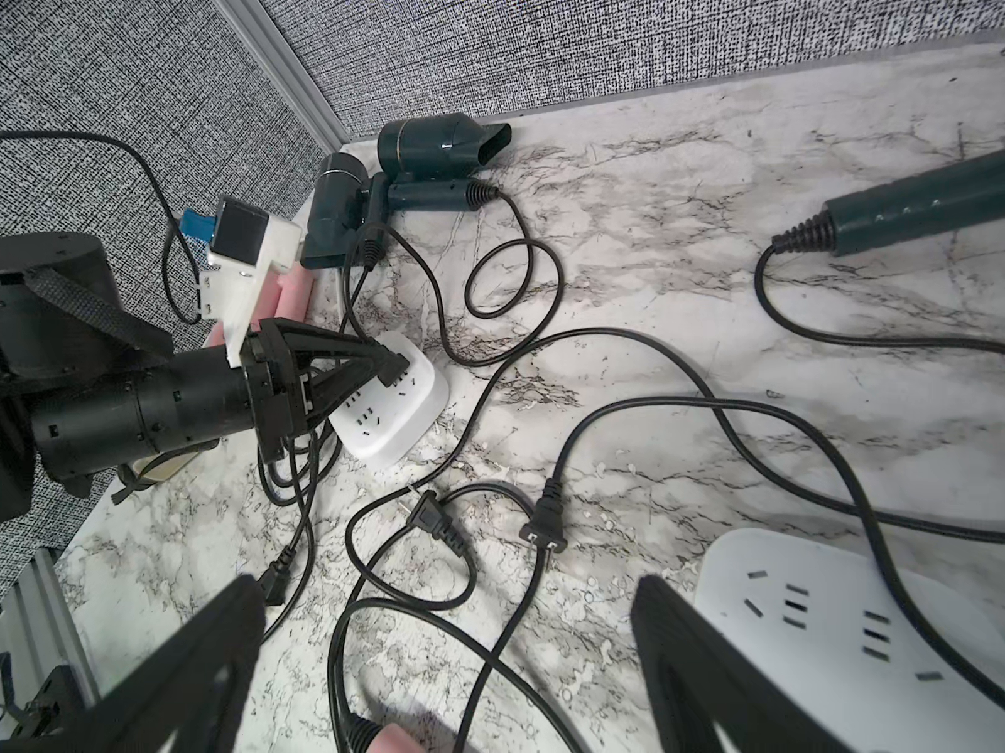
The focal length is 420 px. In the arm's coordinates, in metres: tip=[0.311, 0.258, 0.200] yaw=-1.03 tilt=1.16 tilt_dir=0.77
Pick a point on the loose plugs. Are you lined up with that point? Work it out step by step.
Loose plugs: pixel (544, 526)
Where the gripper would land, going straight down: (611, 664)
Offset right in the picture ≈ -0.021 m
Offset up in the picture ≈ 0.065 m
Picture right, in the arm's axes = (cos(yaw), sin(yaw)) = (cos(-1.03), sin(-1.03)) = (0.515, -0.857)
Picture up, in the arm's axes = (-sin(yaw), cos(yaw)) = (0.857, 0.515)
Move = offset right · picture right + offset up · picture up = -0.021 · (0.515, -0.857) + 0.065 · (0.857, 0.515) = (0.045, 0.051) m
Target = tip + move = (0.311, 0.258) + (0.045, 0.051) = (0.356, 0.309) m
Distance to move = √(0.045² + 0.051²) = 0.068 m
Lined up (within 0.02 m)? 0.068 ≥ 0.02, so no
